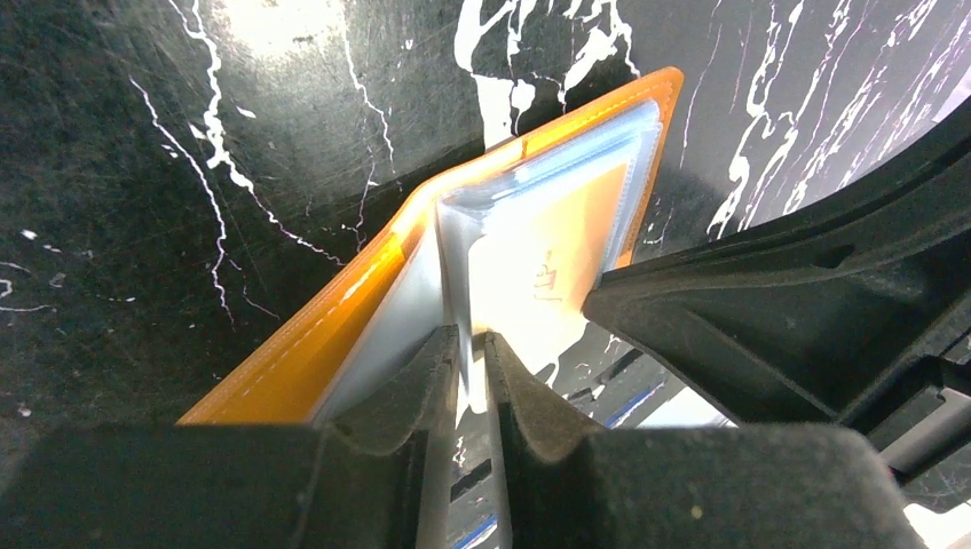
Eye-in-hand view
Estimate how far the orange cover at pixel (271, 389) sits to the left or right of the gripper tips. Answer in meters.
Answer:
Left: 0.044 metres.
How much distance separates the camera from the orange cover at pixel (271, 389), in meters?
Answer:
0.113 metres.
